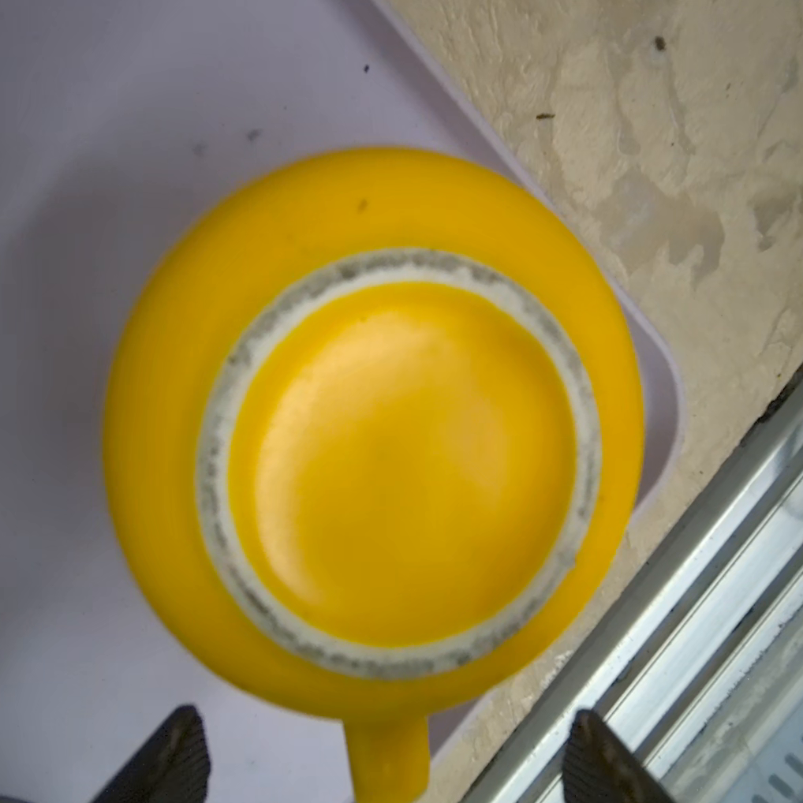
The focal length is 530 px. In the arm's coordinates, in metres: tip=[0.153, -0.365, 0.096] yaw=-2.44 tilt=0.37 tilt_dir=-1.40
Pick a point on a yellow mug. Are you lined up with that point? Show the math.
Yellow mug: at (375, 400)
Going straight down, the gripper lands at: (395, 740)
Error right in the picture ≈ -0.006 m
Error up in the picture ≈ 0.059 m
Picture right, in the arm's axes = (cos(yaw), sin(yaw)) = (cos(-2.44), sin(-2.44)) = (-0.764, -0.645)
Picture up, in the arm's axes = (-sin(yaw), cos(yaw)) = (0.645, -0.764)
Move = error right × picture right + error up × picture up = -0.006 × (-0.764, -0.645) + 0.059 × (0.645, -0.764) = (0.043, -0.041) m
Target = tip + move = (0.153, -0.365) + (0.043, -0.041) = (0.196, -0.406) m
Length of the move = √(0.043² + (-0.041)²) = 0.059 m
Lined up (within 0.02 m)? 0.059 ≥ 0.02, so no
